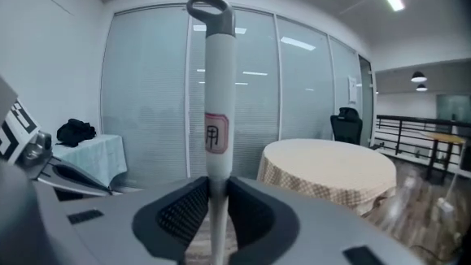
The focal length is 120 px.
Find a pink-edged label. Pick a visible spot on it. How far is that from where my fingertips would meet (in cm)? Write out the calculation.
Where the fingertips would meet: pixel (213, 174), depth ≈ 10.7 cm
Pink-edged label: pixel (215, 123), depth ≈ 8.8 cm
Forward = object depth - fingertip depth = 8.8 - 10.7 = -1.9 cm
Right of the fingertips ≈ 0.3 cm
Down from the fingertips ≈ -4.8 cm
Total distance = sqrt(forward^2 + right^2 + down^2) = sqrt((-1.9)^2 + 0.3^2 + (-4.8)^2) = 5.2 cm
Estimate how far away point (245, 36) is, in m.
1.28
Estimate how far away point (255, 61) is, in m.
1.31
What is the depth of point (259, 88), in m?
1.34
